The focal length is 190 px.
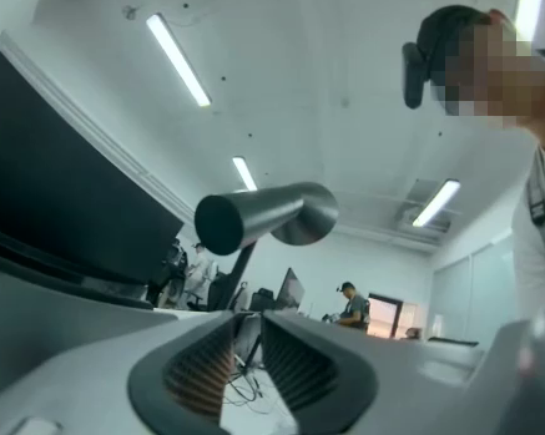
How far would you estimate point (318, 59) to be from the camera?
1.92 meters

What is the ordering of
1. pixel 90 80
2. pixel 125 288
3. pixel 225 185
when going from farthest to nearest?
1. pixel 225 185
2. pixel 90 80
3. pixel 125 288

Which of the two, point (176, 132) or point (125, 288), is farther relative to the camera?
point (176, 132)

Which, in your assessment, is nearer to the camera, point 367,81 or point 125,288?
point 125,288

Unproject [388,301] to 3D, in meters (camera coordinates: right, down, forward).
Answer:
(2.536, 1.738, 3.602)

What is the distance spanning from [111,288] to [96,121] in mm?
2887

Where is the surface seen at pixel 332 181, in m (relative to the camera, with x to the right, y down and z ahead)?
(1.281, -0.770, 3.981)

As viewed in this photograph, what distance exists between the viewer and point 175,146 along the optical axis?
3863 millimetres

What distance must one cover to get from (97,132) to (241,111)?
7.562ft

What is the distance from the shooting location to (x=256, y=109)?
9.434 ft

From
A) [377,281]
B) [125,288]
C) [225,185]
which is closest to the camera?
[125,288]

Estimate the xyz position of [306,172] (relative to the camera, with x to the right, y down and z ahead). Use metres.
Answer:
(0.722, -0.949, 3.973)

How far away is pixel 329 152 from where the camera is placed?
3335 mm

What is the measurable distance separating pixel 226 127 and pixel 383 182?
3236 mm

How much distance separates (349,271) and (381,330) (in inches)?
58.71

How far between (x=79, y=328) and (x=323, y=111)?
3.16 metres

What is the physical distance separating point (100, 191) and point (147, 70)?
367.7 cm

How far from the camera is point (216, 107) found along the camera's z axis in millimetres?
2962

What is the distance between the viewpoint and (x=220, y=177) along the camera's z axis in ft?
16.05

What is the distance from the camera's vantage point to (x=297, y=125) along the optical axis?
2996mm

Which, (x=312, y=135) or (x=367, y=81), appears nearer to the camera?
(x=367, y=81)

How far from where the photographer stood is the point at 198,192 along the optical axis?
4.38m

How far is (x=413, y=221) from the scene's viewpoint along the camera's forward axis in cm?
308.7
